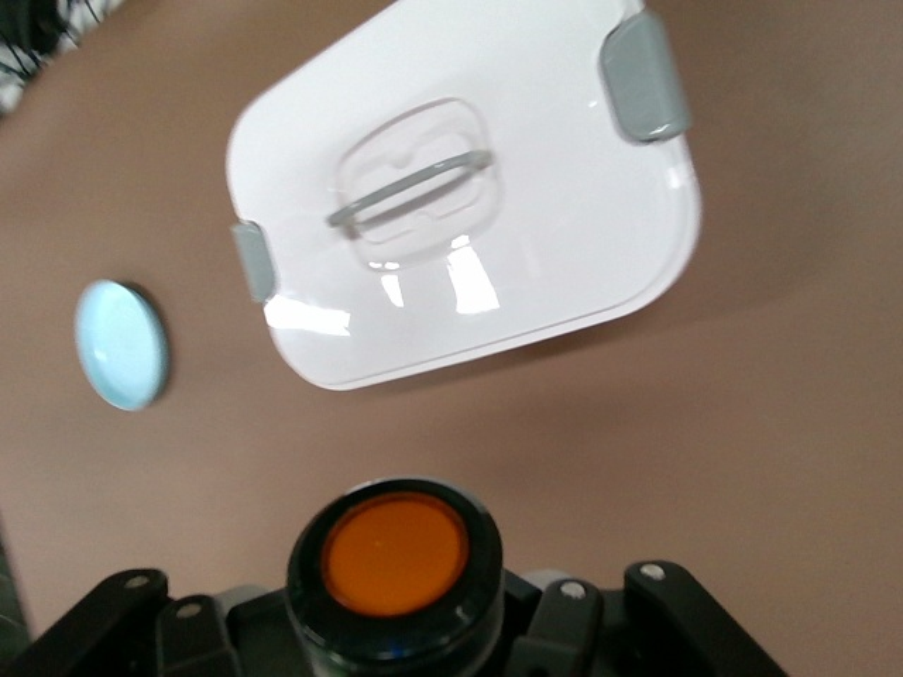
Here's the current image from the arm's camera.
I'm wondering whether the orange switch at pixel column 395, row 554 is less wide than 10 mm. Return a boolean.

false

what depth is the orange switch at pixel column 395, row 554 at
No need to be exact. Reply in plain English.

From the viewpoint of this photo, the orange switch at pixel column 395, row 554 is 10 cm away.

